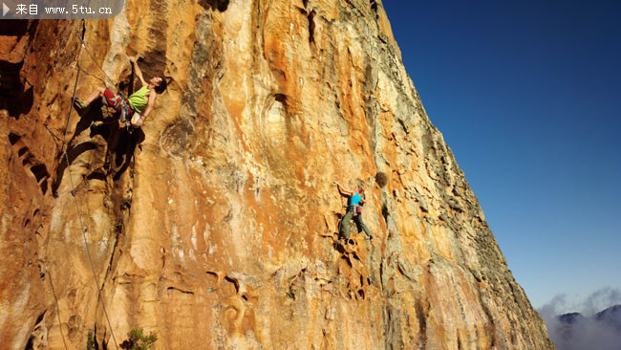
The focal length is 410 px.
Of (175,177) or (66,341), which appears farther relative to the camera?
(175,177)

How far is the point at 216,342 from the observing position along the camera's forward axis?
8242mm

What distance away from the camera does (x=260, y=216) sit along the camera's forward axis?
1050cm

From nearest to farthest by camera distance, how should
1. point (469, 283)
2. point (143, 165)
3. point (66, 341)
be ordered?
point (66, 341), point (143, 165), point (469, 283)

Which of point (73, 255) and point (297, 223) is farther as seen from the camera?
point (297, 223)

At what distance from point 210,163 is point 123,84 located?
2.50m

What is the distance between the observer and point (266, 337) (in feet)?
30.4

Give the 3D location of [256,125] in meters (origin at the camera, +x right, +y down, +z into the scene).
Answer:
(-1.52, -1.38, 11.53)

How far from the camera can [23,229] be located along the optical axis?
6086 mm

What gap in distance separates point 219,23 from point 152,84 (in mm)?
3240

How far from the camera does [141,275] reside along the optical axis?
7.59 m

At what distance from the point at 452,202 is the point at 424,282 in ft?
27.9

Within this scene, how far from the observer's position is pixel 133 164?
844 centimetres

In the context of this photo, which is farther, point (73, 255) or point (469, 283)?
point (469, 283)

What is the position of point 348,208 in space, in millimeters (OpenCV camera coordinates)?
(1217, 1094, 13242)

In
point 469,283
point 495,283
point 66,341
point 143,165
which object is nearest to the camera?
point 66,341

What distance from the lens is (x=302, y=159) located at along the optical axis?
1244 cm

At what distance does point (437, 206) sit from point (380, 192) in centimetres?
689

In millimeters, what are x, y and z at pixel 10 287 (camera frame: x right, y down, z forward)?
(-4140, 1547, 5656)

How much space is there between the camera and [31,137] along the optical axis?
6551mm

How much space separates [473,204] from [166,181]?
24.4 m

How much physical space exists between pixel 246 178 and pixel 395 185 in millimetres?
9351

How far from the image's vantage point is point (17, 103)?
20.7ft
